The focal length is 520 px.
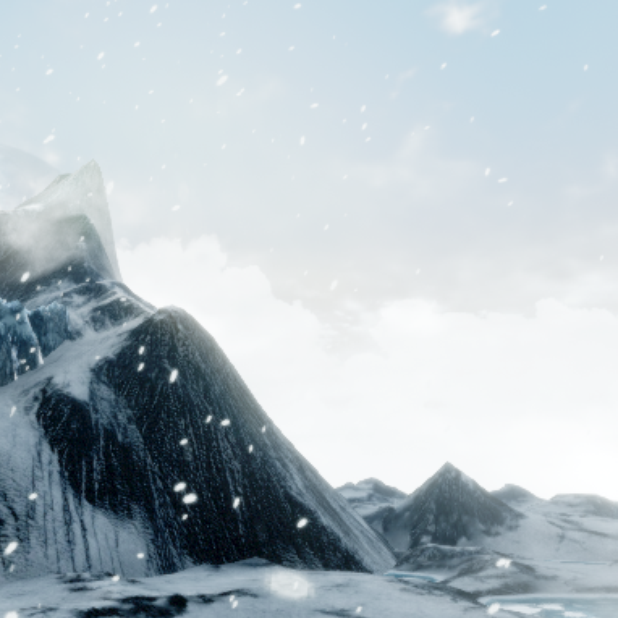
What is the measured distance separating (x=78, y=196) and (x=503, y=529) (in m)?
42.1

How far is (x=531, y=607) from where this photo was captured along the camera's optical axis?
1435cm

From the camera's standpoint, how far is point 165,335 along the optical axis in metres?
22.5

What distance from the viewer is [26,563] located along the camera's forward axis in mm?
11990

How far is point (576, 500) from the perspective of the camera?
5014 cm

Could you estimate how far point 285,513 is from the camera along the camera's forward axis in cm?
1891

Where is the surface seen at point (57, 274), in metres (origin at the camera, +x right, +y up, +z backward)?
(-17.33, 2.42, -33.80)

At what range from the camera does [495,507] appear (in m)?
28.4

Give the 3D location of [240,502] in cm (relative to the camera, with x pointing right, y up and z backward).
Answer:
(-245, -642, -1829)

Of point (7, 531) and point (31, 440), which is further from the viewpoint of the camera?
point (31, 440)

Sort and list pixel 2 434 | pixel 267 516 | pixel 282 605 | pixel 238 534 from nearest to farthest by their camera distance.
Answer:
pixel 282 605 < pixel 2 434 < pixel 238 534 < pixel 267 516

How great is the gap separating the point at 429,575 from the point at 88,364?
14.5m

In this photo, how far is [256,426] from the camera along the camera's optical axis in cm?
2258

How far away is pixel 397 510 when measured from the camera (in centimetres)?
3071

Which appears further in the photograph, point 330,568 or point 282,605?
point 330,568

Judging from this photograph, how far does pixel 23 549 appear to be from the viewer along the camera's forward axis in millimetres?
12297

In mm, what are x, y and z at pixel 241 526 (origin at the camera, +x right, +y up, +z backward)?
(-2292, -6909, -17576)

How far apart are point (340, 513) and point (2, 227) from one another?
33877 millimetres

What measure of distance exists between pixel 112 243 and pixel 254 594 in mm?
42588

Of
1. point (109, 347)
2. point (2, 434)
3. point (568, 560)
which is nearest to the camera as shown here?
point (2, 434)

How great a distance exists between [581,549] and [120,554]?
66.3 ft

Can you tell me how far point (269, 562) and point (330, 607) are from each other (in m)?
6.26

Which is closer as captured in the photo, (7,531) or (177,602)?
(177,602)
